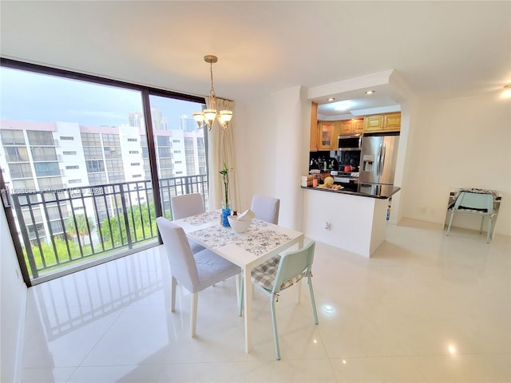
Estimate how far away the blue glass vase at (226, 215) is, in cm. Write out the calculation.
Endpoints: (226, 203), (224, 227)
Real size ≈ 23.5 cm
Size in pixels = √((226 − 224)² + (227 − 203)²) = 24 px
Focal length ≈ 200 px
Distance from the camera = focal length × real size / size in pixels = 200 × 23.5 / 24 = 195.8 cm
